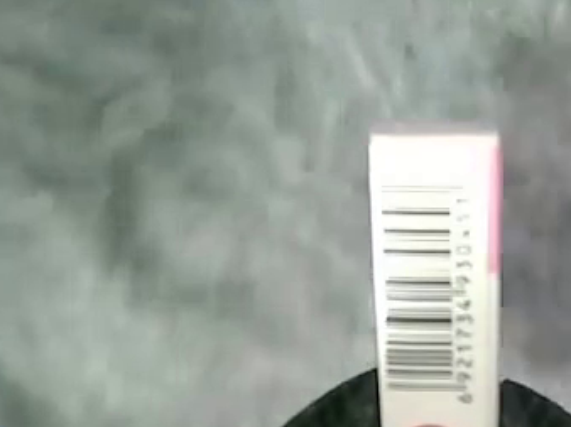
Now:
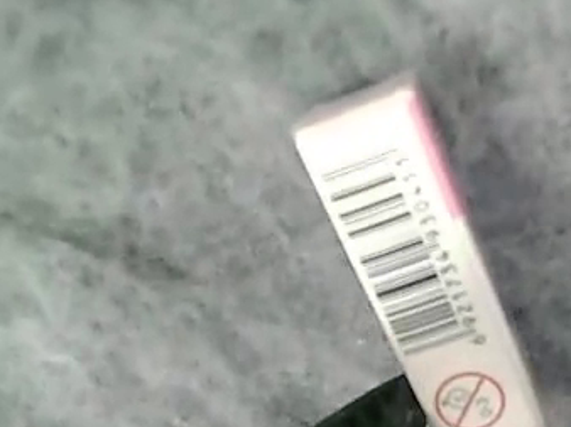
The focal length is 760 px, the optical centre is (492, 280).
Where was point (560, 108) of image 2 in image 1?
out of view
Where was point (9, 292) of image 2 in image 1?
out of view
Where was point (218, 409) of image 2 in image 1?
out of view
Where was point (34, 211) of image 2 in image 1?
out of view
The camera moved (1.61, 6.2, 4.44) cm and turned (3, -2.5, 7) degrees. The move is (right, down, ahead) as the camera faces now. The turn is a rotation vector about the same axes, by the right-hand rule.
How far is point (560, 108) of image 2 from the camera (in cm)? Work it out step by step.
Match in image 1: out of view, so can't triangulate
Depth by eye ≈ 10.8 cm
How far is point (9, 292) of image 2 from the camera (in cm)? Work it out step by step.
Match in image 1: out of view, so can't triangulate
Depth by eye ≈ 12.3 cm
